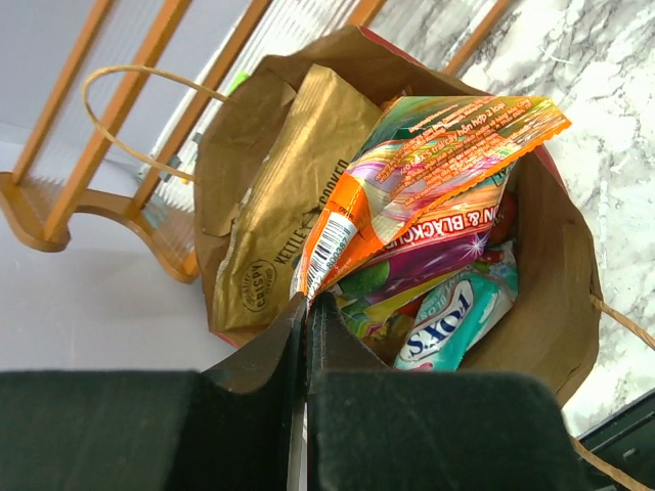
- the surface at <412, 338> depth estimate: 36.0 centimetres
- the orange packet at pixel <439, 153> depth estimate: 13.3 centimetres
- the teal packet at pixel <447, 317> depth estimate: 33.9 centimetres
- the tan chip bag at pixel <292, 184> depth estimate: 31.1 centimetres
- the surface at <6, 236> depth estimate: 45.6 centimetres
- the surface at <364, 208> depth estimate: 13.1 centimetres
